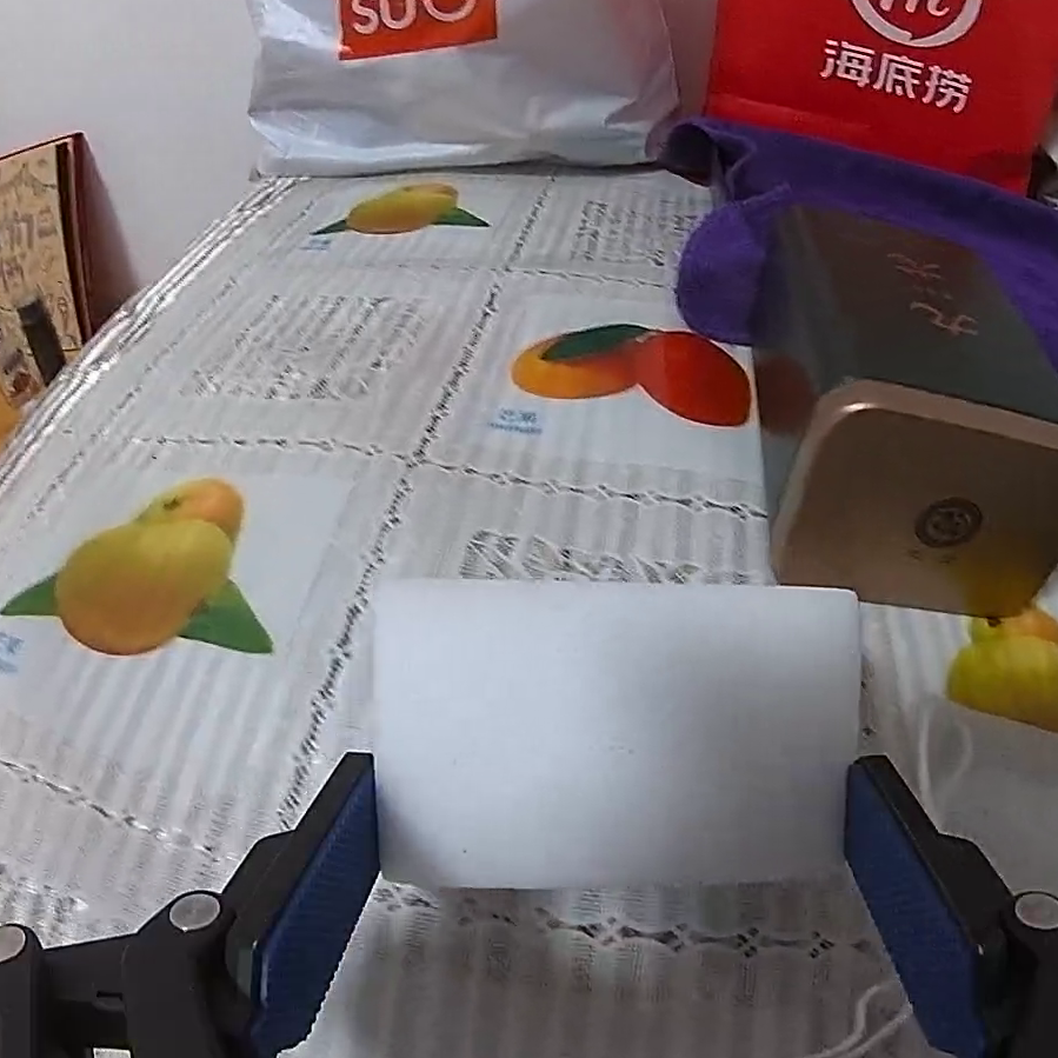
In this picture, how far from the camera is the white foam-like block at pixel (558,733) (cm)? approx. 10.6 centimetres
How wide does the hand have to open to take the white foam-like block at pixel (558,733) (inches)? approx. 1.8 inches
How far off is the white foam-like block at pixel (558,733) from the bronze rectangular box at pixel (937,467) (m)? approx. 0.106 metres
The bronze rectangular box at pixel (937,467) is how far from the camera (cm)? approx. 15.2 centimetres
